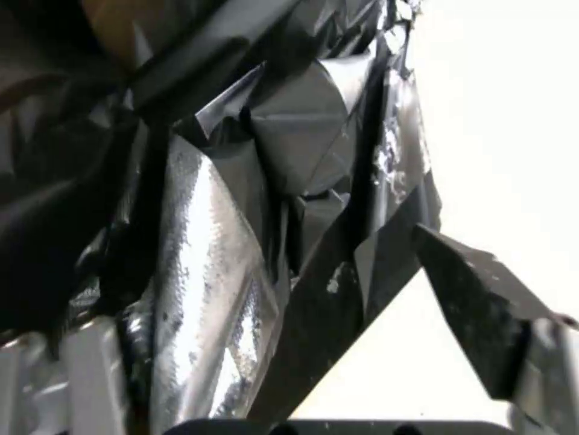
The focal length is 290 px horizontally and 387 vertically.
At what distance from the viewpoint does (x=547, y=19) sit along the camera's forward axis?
206mm

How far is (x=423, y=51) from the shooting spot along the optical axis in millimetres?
226

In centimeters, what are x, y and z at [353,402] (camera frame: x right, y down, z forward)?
(6.4, 14.0, 29.8)

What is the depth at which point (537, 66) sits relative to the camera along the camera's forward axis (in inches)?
8.38

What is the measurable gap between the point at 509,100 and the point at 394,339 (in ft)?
0.574

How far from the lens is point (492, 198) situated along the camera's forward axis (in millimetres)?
236

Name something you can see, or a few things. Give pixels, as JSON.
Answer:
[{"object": "bag", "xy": [205, 255]}]

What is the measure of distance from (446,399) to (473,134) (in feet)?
0.603

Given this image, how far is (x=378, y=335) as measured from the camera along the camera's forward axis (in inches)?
10.98

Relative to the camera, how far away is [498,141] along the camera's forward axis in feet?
0.746

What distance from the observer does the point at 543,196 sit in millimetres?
228

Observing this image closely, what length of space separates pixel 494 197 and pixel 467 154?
0.035 meters

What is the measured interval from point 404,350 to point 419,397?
40 millimetres

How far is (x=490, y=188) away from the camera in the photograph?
0.771ft

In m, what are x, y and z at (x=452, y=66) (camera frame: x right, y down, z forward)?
(0.124, -0.087, 0.224)
